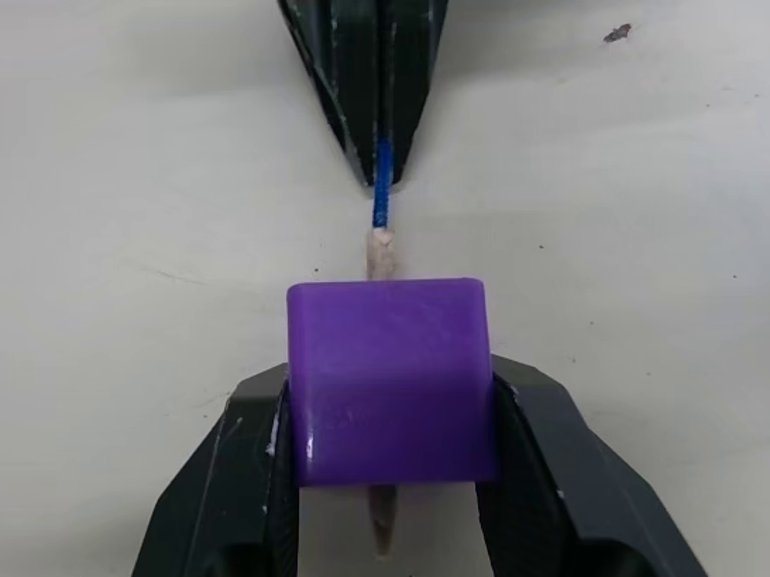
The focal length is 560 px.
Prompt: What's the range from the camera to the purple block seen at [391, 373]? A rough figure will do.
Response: 8 centimeters, roughly.

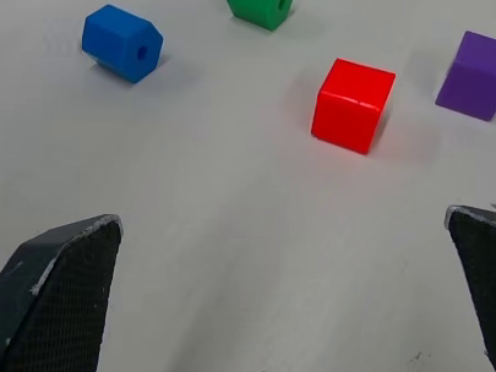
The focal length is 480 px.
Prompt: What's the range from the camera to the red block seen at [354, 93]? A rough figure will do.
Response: 21 centimeters, roughly.

